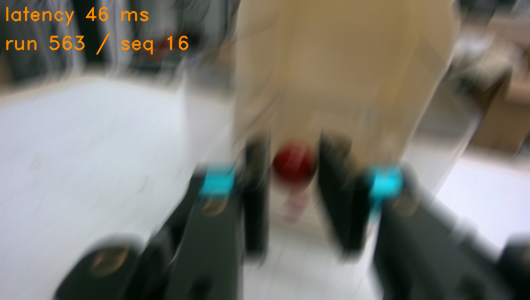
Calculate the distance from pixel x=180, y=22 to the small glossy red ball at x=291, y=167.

~338.4 centimeters.

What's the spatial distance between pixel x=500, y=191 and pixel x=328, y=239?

~25.9 centimeters.

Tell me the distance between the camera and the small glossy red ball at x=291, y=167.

~9.8 centimeters.

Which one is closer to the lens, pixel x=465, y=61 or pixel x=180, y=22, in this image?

Pixel x=465, y=61.

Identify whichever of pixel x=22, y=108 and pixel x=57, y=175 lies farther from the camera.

Pixel x=22, y=108.

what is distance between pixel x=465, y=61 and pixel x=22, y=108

~197.4 centimeters.

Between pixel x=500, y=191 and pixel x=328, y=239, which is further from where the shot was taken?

Pixel x=500, y=191.

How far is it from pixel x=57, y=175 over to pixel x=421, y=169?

~32.9 centimeters.

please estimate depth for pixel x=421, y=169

~9.7 centimeters.

